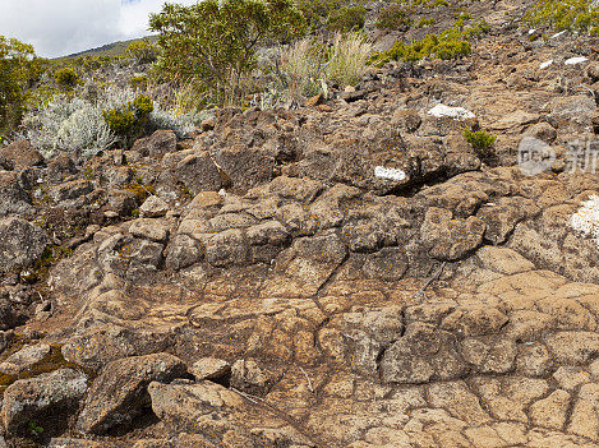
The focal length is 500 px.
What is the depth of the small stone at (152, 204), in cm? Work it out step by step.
Opposite edges: (138, 208), (169, 208)
True span ≈ 33.5 cm
Span in pixels = 169 − 138 = 31 px
Distance from the camera = focal length × true span / span in pixels = 500 × 33.5 / 31 = 540.3 cm
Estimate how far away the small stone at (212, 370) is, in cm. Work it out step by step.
Opposite edges: (189, 367), (231, 372)
True span ≈ 26.7 cm
Span in pixels = √((231 − 189)² + (372 − 367)²) = 42 px
Distance from the camera = focal length × true span / span in pixels = 500 × 26.7 / 42 = 317.9 cm
